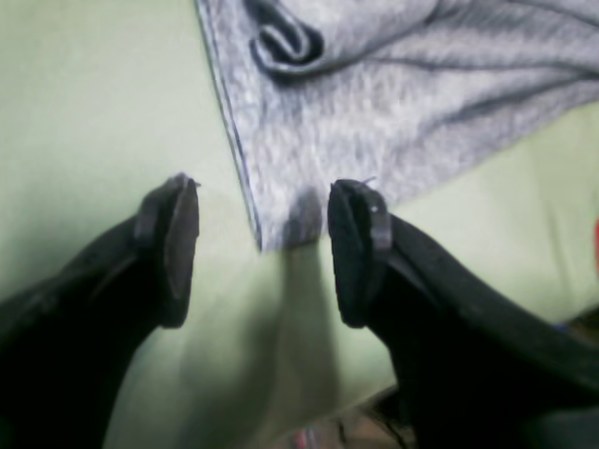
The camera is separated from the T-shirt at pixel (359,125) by 0.150 m.
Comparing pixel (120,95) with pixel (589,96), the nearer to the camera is pixel (120,95).
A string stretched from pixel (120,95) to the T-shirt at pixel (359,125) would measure 0.095 m.
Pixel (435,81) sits 0.169 m from the camera.
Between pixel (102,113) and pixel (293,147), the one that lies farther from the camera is pixel (293,147).
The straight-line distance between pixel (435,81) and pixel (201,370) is 0.164 m.
